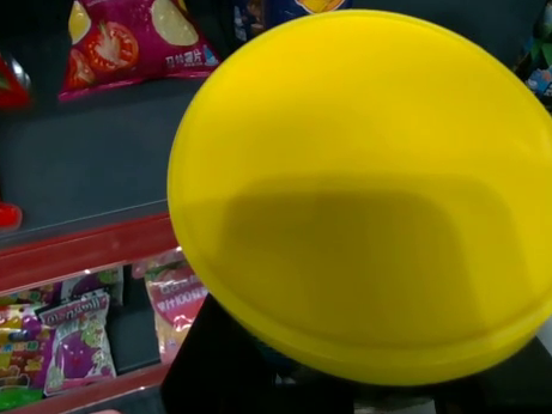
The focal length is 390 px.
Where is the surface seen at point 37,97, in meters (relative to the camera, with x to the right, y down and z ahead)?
(-0.239, -0.111, 0.425)

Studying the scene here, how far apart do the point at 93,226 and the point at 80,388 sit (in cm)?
44.4

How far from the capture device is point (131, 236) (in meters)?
0.323

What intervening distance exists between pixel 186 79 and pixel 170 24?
2.21 inches

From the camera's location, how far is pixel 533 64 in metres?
0.389

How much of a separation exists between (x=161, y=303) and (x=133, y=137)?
385 mm

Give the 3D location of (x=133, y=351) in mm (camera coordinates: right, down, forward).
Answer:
(-234, 240, 673)

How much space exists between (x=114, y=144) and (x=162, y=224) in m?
0.104

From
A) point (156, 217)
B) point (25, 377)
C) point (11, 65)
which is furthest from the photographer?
point (25, 377)

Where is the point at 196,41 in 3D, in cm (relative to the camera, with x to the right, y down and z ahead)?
(-7.9, -16.8, 41.1)

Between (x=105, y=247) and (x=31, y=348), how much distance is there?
473 mm

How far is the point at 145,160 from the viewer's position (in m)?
0.361

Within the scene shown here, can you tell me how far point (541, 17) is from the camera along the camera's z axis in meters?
0.372

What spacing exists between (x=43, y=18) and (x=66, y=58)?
0.062 meters

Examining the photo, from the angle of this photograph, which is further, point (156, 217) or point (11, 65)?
point (11, 65)

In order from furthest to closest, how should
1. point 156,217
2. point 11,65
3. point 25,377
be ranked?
1. point 25,377
2. point 11,65
3. point 156,217

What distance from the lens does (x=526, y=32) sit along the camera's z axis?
48.4 cm

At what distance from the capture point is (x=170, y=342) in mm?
671

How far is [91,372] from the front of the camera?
25.23 inches

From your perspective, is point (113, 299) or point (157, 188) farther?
point (113, 299)

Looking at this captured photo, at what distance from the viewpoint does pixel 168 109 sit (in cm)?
40.5

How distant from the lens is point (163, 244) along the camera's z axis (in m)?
0.334
